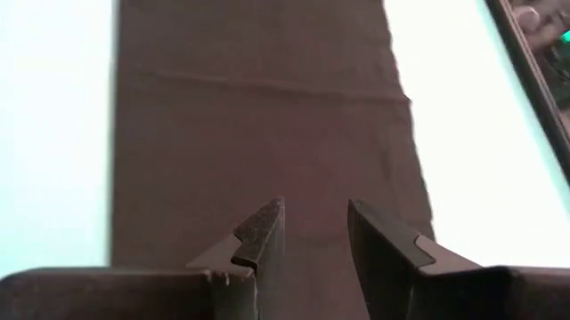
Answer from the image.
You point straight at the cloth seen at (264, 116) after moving 2.7 cm to the left and 1.5 cm up.
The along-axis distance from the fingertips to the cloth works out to 10.1 cm.
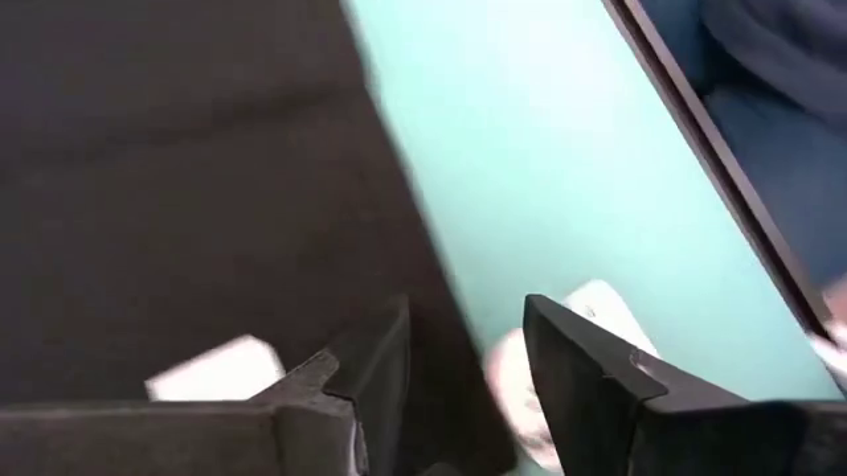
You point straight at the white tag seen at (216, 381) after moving 6.4 cm to the left and 1.6 cm down.
